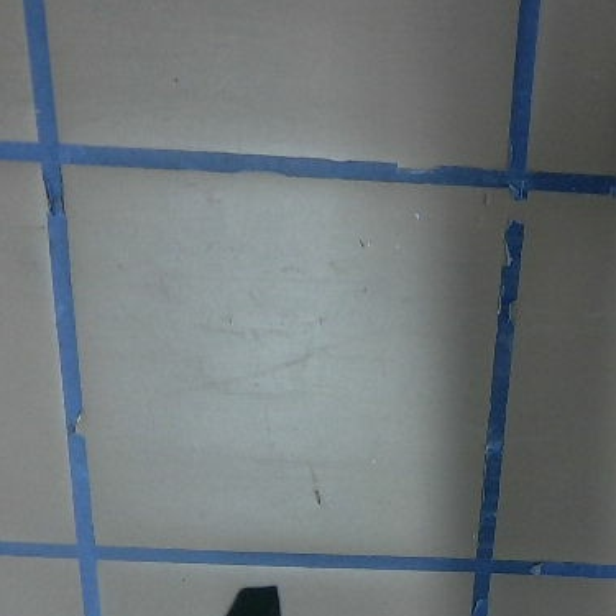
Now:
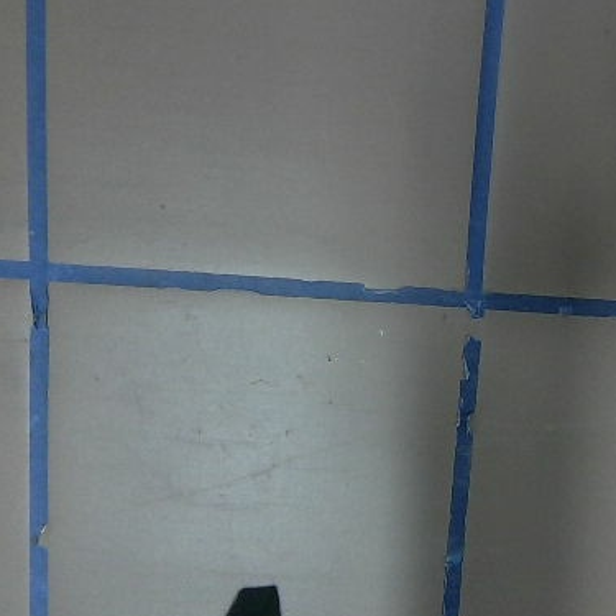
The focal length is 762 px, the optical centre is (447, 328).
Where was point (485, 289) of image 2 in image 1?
[529, 168]
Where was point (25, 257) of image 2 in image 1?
[34, 137]
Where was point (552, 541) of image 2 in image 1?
[595, 430]
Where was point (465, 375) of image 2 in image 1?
[507, 260]
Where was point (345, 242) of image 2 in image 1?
[376, 116]
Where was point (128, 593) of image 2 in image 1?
[169, 480]
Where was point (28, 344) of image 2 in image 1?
[46, 231]
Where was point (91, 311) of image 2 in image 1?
[108, 195]
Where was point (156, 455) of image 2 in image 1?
[187, 345]
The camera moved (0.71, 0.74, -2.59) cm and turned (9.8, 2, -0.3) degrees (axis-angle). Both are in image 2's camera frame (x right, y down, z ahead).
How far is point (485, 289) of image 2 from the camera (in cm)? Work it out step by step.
Match in image 1: (529, 168)
Lens distortion: small
With the camera's turn undone = (529, 168) rotated by (-9.8, -2, 0.3) degrees = (501, 301)
Shift in x = 501 - 485 = 16 px
Pixels from centre = 501 - 447 = 54 px
Depth = (focal length * move right - pixels from centre * move ahead) / shift = (762 * 0.71 - 54 * (-2.59)) / 16 = (541.02 - (-139.86)) / 16 = 680.88 / 16 = 42.6 cm
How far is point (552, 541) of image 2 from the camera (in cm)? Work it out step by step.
Match in image 1: (595, 430)
Lens distortion: small
With the camera's turn undone = (595, 430) rotated by (-9.8, -2, 0.3) degrees = (572, 567)
Shift in y = 567 - 541 = 26 px
Pixels from centre = 567 - 328 = 239 px
Depth = (focal length * move down - pixels from centre * move ahead) / shift = (762 * 0.74 - 239 * (-2.59)) / 26 = (563.88 - (-619.01)) / 26 = 1182.89 / 26 = 45.5 cm
